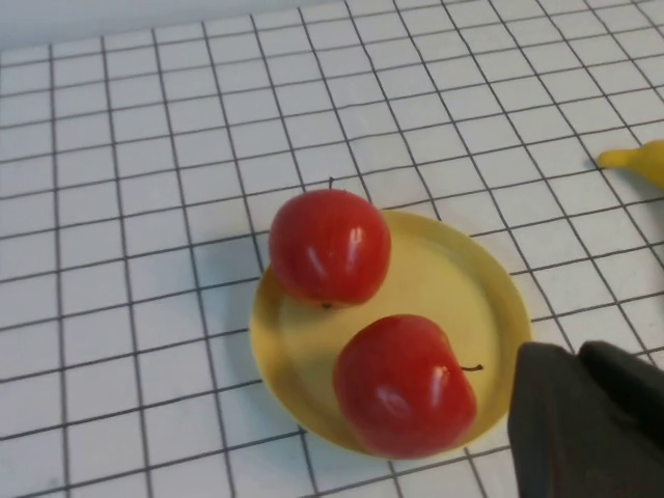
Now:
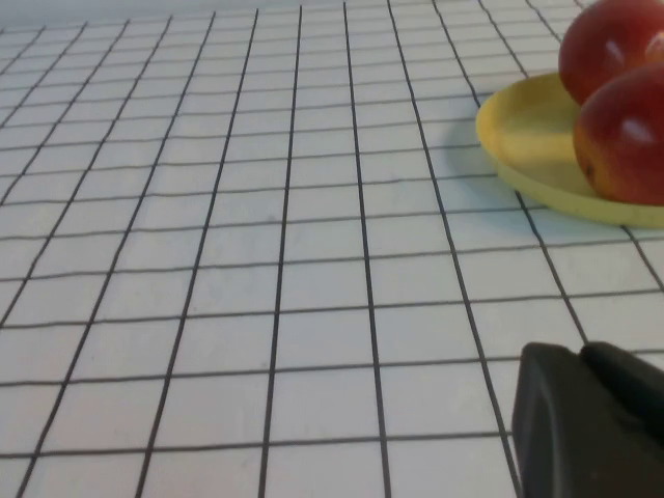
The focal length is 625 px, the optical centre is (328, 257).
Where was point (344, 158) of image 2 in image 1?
[123, 360]
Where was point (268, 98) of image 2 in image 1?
[29, 253]
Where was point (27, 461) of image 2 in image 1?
out of view
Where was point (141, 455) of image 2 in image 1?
out of view
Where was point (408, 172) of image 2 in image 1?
[191, 385]
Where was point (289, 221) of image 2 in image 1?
[73, 484]
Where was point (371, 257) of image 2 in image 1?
out of view
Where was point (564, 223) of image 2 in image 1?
[337, 452]
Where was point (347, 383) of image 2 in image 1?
out of view
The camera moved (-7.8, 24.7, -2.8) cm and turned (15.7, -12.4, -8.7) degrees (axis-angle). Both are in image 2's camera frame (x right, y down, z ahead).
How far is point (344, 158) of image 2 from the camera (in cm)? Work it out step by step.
Same point in image 1: (123, 360)
Lens distortion: small
With the camera's turn undone = (123, 360) rotated by (-15.7, 12.4, 8.7) degrees = (228, 515)
Parallax in y = 515 - 158 = 357 px
Pixels from centre = 515 - 257 = 258 px
Depth = (focal length × move down - pixels from centre × move ahead) / parallax = (625 × 24.7 - 258 × (-2.8)) / 357 = (15437.5 - (-722.4)) / 357 = 16159.9 / 357 = 45.3 cm
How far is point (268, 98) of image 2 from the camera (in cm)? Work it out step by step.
Same point in image 1: (29, 253)
Lens distortion: small
With the camera's turn undone = (29, 253) rotated by (-15.7, 12.4, 8.7) degrees = (168, 388)
Parallax in y = 388 - 98 = 290 px
Pixels from centre = 388 - 257 = 131 px
Depth = (focal length × move down - pixels from centre × move ahead) / parallax = (625 × 24.7 - 131 × (-2.8)) / 290 = (15437.5 - (-366.8)) / 290 = 15804.3 / 290 = 54.5 cm
